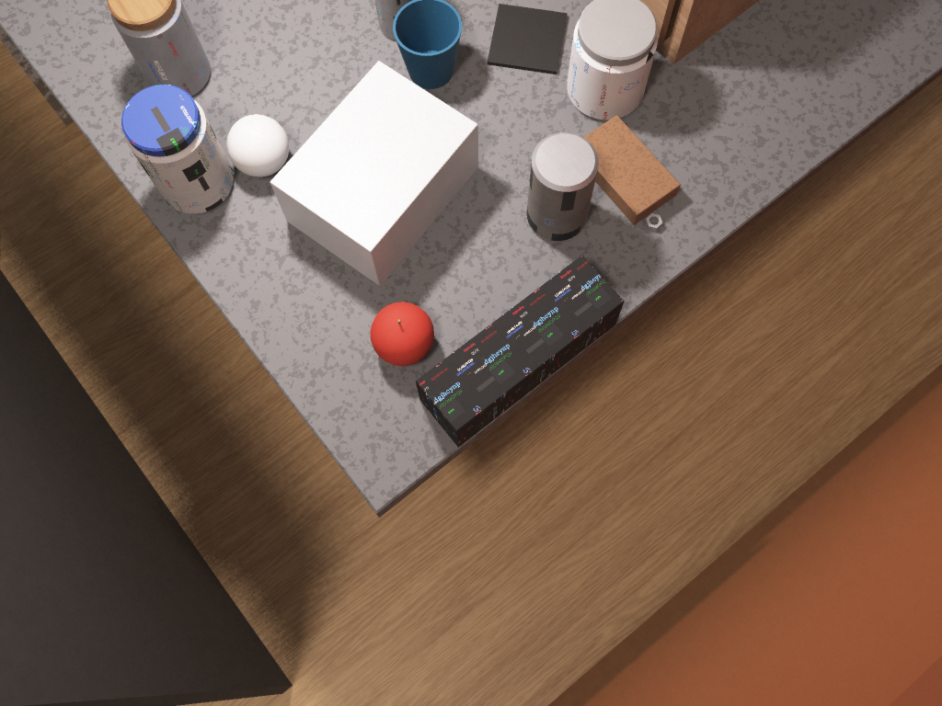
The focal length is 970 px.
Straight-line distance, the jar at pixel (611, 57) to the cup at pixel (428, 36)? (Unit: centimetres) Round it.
23 cm
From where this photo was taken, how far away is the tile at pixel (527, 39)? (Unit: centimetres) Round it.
113 cm
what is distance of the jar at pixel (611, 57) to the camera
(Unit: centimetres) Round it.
99 cm
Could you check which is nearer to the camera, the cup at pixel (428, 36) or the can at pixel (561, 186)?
the can
